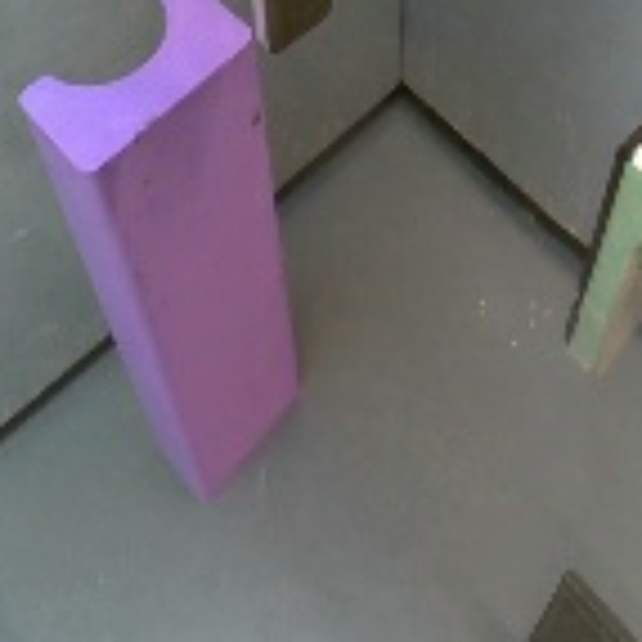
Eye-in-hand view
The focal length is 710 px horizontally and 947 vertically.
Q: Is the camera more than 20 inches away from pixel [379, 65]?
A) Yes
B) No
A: B)
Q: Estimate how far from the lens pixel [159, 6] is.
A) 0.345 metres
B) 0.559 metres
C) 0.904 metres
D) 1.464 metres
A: A)
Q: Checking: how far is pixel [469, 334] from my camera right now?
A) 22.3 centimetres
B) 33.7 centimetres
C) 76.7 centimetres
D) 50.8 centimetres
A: B)
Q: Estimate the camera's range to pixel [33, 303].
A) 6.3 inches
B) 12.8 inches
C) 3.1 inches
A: B)
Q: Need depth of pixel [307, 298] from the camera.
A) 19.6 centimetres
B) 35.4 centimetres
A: B)
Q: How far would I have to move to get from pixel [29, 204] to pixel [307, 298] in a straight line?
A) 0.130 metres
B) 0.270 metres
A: A)
